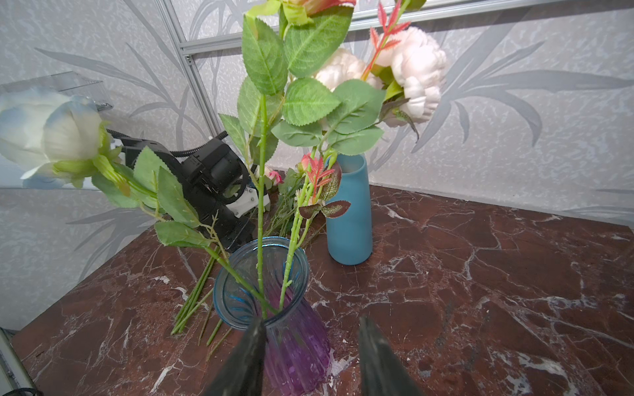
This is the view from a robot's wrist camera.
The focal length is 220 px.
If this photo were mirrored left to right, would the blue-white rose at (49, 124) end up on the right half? yes
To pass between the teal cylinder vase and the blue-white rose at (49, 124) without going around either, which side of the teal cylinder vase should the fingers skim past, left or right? left
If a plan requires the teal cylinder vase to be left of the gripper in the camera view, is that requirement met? no
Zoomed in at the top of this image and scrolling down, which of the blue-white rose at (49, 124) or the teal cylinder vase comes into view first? the blue-white rose
